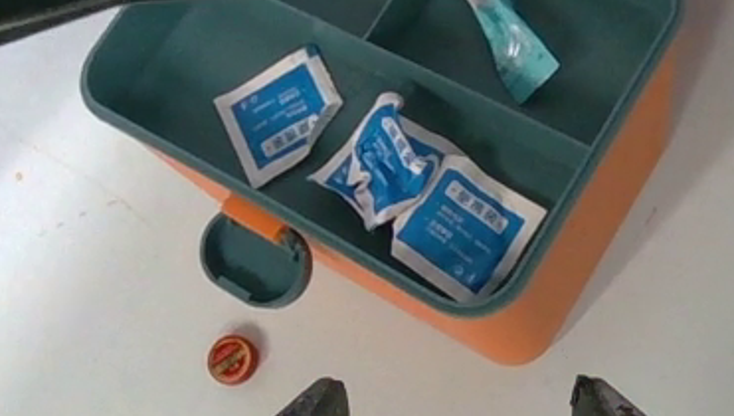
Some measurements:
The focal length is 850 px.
Which is further into the scene, pixel (406, 274) or pixel (699, 169)? Tell me briefly.
Answer: Pixel (699, 169), by depth.
Need to know the nearer one: pixel (139, 389) or the teal packet located at (503, 6). Tell me briefly.
Answer: Closer: the teal packet located at (503, 6)
Tell me how far it is between the teal packet located at (503, 6) and pixel (643, 18). Use cm. Answer in a sentence.
Answer: It comes to 5.6 cm.
Check whether the distance from the camera to pixel (159, 28) is below 90 cm.
Answer: yes
